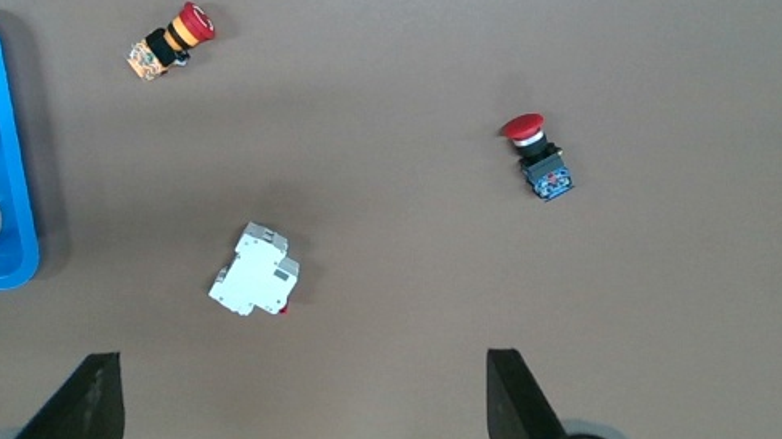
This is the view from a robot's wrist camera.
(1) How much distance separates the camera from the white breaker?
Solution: approx. 23.1 inches
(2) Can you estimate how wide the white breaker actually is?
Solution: approx. 2.3 inches
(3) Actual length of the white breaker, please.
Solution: approx. 3.3 inches
